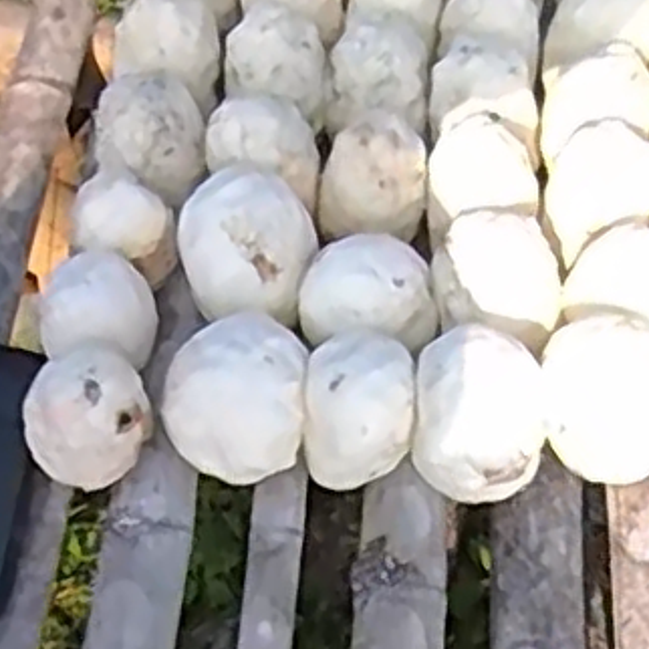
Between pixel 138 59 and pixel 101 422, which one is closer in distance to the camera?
pixel 101 422

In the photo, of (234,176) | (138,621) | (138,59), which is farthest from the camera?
(138,59)

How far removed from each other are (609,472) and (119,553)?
28.4 cm

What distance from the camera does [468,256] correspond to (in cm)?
67.4

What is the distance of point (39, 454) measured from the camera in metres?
0.64

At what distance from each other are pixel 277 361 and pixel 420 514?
0.407ft

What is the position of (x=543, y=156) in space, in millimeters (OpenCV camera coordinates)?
(147, -113, 773)

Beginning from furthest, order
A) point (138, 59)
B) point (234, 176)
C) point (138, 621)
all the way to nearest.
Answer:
1. point (138, 59)
2. point (234, 176)
3. point (138, 621)

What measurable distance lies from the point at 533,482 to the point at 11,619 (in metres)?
0.31

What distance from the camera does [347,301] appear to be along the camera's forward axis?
2.224 ft

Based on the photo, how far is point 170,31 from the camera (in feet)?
2.52

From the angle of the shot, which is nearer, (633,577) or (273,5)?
(633,577)

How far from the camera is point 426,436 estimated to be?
24.83 inches

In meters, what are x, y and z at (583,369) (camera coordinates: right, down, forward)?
(0.146, 0.026, 0.641)

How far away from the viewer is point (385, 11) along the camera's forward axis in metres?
0.80

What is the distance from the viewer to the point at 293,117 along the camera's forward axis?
73.6cm

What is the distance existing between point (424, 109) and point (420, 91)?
0.01 m

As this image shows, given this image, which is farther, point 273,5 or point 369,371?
point 273,5

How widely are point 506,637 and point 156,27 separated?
447 mm

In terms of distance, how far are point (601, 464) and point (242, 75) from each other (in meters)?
0.34

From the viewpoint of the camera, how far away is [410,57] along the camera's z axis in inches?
30.09

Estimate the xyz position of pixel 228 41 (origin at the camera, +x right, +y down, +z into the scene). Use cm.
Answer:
(-6.5, -19.1, 78.4)

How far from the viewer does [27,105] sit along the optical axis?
820mm
